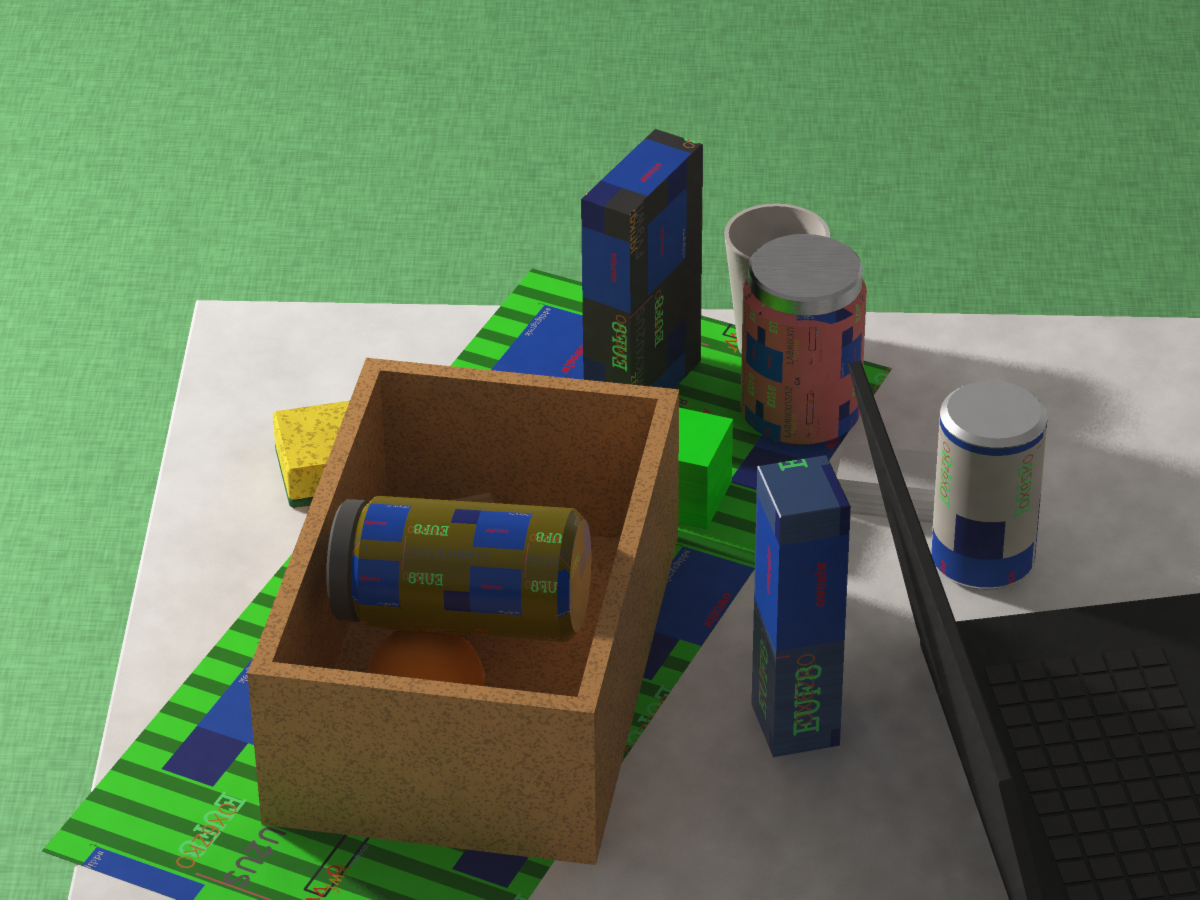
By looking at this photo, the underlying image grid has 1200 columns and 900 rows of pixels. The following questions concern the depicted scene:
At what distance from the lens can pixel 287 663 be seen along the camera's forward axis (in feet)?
6.921

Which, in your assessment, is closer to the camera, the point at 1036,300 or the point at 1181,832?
the point at 1181,832

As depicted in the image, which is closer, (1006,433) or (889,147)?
(1006,433)

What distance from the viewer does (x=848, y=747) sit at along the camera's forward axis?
2185 millimetres

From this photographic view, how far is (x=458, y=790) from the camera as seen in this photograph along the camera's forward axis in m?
2.091

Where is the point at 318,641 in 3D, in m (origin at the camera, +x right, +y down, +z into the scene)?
(-0.169, 0.115, 2.186)

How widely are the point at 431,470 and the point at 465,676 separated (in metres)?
0.222

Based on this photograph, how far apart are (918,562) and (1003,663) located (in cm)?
26.4

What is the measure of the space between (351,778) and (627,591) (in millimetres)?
193

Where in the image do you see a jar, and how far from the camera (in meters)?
(802,338), 2.349 meters

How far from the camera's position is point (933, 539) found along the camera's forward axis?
230.4 cm

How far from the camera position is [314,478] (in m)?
2.353

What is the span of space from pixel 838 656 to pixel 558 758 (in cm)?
18.9

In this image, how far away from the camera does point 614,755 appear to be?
7.020 feet

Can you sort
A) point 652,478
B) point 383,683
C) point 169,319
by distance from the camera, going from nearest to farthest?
point 383,683 → point 652,478 → point 169,319

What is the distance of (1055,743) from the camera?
2168 mm

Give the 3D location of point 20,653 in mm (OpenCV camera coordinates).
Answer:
(-513, 180, 3218)

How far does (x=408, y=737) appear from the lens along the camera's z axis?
6.796 feet
